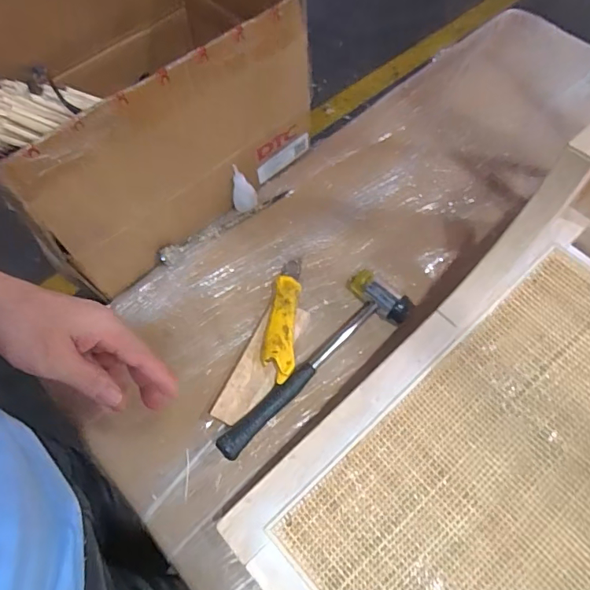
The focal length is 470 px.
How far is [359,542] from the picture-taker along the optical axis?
0.467 m

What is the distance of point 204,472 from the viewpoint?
21.05 inches

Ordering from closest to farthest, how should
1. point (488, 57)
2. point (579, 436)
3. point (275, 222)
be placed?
point (579, 436) < point (275, 222) < point (488, 57)

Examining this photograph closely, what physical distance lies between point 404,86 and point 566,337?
50.4 centimetres

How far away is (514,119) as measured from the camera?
736 millimetres

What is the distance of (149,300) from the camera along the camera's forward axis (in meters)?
0.610

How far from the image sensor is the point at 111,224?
1.834ft

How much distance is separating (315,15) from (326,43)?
4.77 inches

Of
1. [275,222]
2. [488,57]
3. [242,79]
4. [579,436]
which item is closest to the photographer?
[579,436]

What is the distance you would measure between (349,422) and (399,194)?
1.136ft

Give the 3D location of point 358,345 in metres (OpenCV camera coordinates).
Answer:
(0.080, 0.064, 0.589)

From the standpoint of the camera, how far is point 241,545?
0.476 metres

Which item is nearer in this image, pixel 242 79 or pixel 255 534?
pixel 255 534

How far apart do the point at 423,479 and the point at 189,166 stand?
17.74 inches

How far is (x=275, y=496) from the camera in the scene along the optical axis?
0.490 m

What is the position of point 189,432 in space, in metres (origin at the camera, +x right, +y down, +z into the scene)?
(-0.124, 0.162, 0.553)

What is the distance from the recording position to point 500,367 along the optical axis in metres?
0.500

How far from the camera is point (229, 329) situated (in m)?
0.602

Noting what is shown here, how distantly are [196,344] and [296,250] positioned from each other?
186mm

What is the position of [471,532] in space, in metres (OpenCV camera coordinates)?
(0.171, 0.230, 0.454)

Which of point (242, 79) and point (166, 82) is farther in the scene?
point (242, 79)

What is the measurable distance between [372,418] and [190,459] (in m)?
0.215

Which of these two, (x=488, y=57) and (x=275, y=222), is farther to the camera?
(x=488, y=57)
